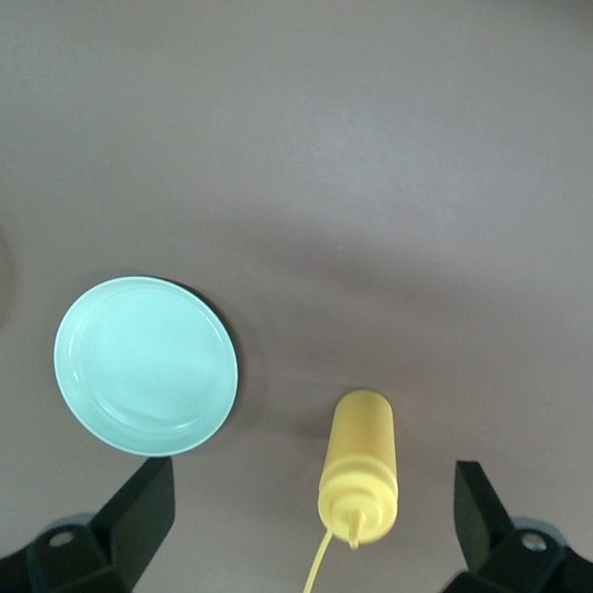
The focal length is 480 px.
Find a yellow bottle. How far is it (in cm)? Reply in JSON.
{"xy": [358, 475], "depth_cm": 36.4}
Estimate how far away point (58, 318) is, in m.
0.53
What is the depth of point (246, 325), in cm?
51.4
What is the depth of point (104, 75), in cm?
47.3
